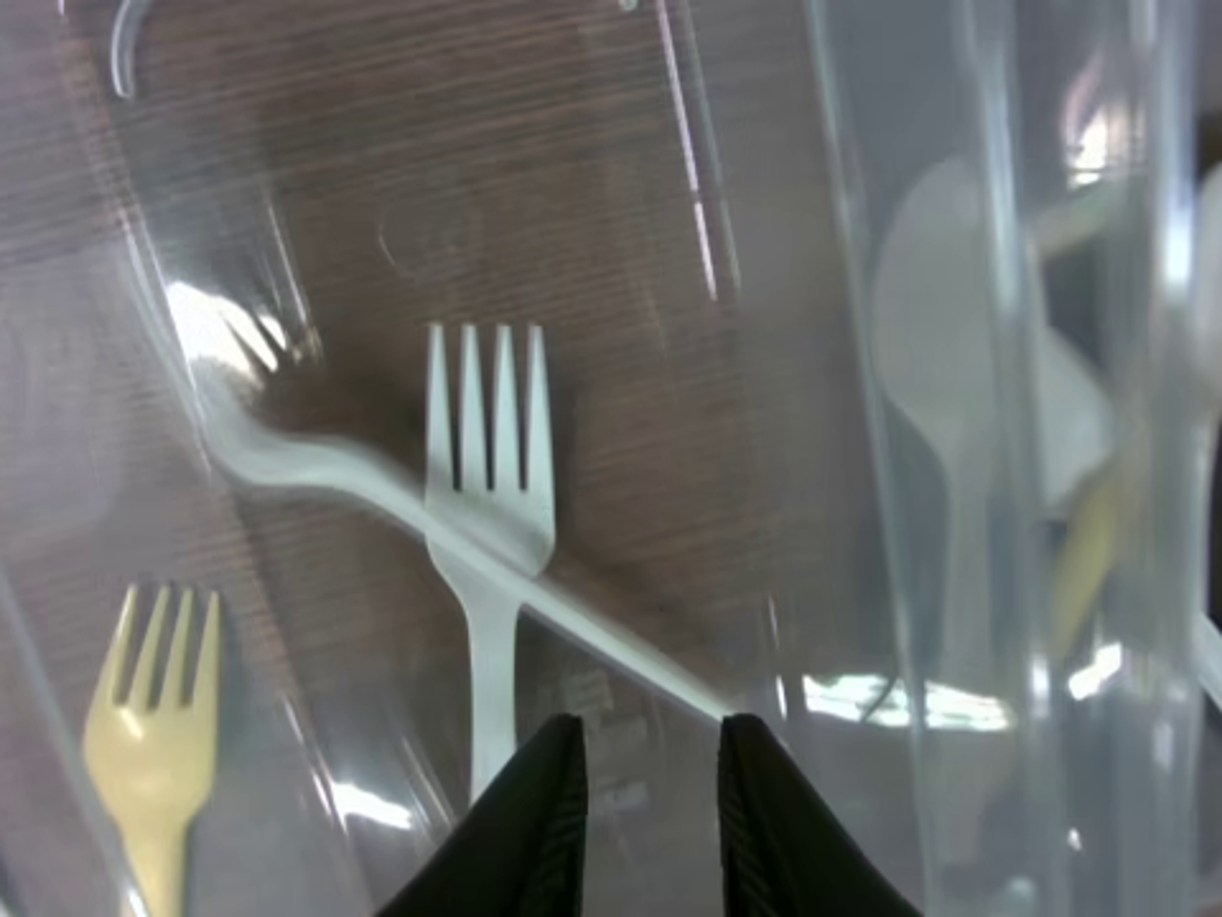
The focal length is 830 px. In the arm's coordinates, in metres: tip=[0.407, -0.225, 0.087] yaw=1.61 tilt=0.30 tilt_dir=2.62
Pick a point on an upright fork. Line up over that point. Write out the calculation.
Upright fork: pixel (487, 472)
Where the gripper would land: (587, 525)
Offset right in the picture ~ -0.023 m
Offset up in the picture ~ 0.013 m
Picture right, in the arm's axes = (cos(yaw), sin(yaw)) = (cos(1.61), sin(1.61)) = (-0.039, 0.999)
Picture up, in the arm's axes = (-sin(yaw), cos(yaw)) = (-0.999, -0.039)
Move = offset right * picture right + offset up * picture up = -0.023 * (-0.039, 0.999) + 0.013 * (-0.999, -0.039) = (-0.012, -0.023) m
Target = tip + move = (0.407, -0.225) + (-0.012, -0.023) = (0.395, -0.248) m
Distance to move = sqrt((-0.012)**2 + (-0.023)**2) = 0.026 m
Lined up to begin with (within 0.02 m)? 0.026 >= 0.02, so no
